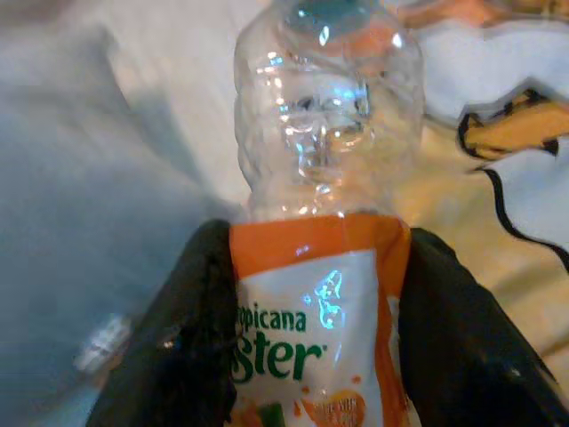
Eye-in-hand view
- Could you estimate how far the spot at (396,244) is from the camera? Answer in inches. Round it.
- 3 in.
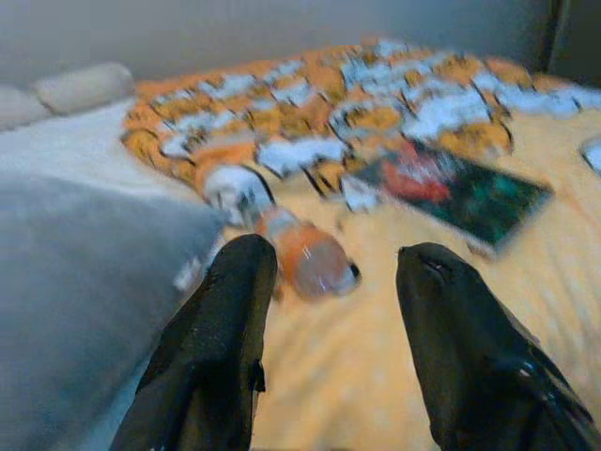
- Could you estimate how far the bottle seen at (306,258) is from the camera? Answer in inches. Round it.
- 13 in.
